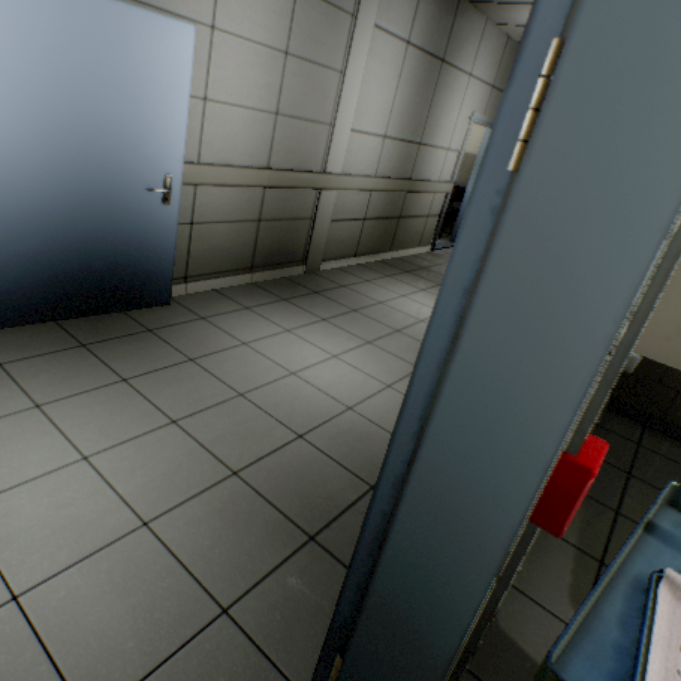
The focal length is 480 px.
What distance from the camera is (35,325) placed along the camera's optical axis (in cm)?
312

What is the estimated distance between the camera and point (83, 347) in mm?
3012

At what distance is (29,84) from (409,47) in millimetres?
4254

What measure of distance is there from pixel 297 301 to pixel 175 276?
46.8 inches

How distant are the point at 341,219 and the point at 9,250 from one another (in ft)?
12.1

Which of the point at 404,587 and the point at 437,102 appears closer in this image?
the point at 404,587

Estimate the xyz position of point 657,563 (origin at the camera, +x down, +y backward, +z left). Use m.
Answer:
(0.54, -1.27, -0.77)

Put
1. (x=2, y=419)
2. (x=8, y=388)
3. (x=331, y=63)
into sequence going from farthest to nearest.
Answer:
(x=331, y=63), (x=8, y=388), (x=2, y=419)

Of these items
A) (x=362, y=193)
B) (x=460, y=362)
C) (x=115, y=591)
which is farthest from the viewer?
(x=362, y=193)

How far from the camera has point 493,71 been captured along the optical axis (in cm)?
725

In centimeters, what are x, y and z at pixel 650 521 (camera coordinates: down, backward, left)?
(49, -142, -84)

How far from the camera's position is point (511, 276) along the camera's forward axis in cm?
75

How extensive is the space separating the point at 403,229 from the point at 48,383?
550cm

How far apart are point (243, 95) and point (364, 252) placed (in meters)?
2.99

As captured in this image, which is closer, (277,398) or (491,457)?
(491,457)

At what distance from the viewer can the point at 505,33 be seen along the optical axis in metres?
7.05

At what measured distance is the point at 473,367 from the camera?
816mm

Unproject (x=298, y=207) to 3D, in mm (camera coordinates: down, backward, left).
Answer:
(-1414, -4964, 456)

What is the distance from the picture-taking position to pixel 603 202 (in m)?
0.66

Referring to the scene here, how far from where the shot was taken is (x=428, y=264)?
286 inches

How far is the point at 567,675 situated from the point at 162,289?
3.48 m

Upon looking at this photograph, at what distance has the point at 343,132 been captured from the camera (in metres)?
5.00

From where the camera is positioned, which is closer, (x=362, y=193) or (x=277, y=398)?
(x=277, y=398)
